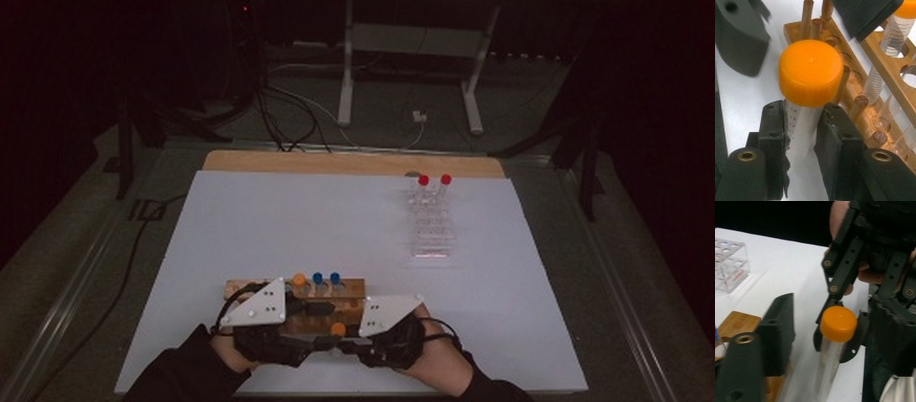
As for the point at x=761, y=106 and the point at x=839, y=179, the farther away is the point at x=761, y=106.
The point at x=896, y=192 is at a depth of 58mm.
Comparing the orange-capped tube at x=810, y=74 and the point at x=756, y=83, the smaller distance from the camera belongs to the orange-capped tube at x=810, y=74.
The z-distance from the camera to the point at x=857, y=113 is 180mm.
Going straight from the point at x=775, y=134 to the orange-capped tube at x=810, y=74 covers 28mm.
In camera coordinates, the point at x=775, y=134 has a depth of 75mm.
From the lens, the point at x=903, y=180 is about 63mm away.
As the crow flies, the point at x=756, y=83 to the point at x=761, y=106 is 32mm.
